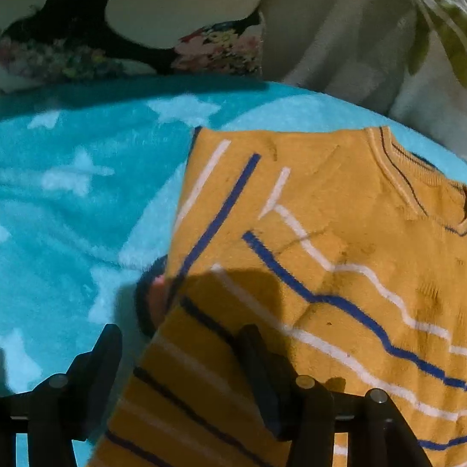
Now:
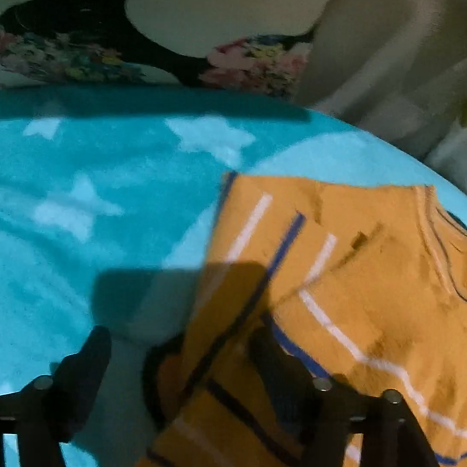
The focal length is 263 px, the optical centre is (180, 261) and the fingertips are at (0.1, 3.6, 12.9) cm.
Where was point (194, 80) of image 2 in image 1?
[167, 69]
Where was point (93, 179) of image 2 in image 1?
[90, 151]
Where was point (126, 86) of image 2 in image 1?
[112, 79]
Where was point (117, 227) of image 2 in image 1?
[110, 183]
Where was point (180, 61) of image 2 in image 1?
[153, 54]
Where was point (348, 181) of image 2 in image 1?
[303, 130]
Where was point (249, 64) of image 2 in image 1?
[210, 49]
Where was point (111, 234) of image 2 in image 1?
[106, 188]
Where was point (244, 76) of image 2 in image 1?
[208, 60]
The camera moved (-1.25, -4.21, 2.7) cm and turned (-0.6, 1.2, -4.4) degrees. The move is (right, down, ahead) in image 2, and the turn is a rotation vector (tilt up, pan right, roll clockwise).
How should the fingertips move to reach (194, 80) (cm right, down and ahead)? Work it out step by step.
Match in image 1: (167, 69)
Lens distortion: too large to triangulate
Estimated depth ≈ 16.3 cm
Right of the camera ≈ 1.0 cm
Down from the camera ≈ -13.5 cm
Offset = (right, down, depth) - fingertips = (1.0, -13.5, 16.3) - (0.1, 3.6, 12.9) = (0.9, -17.1, 3.4) cm
Between the fingers? no
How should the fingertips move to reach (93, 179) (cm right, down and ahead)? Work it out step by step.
Match in image 1: (90, 151)
Lens distortion: too large to triangulate
Estimated depth ≈ 16.4 cm
Right of the camera ≈ -5.9 cm
Down from the camera ≈ -5.4 cm
Offset = (right, down, depth) - fingertips = (-5.9, -5.4, 16.4) - (0.1, 3.6, 12.9) = (-6.0, -9.0, 3.5) cm
Between the fingers? no
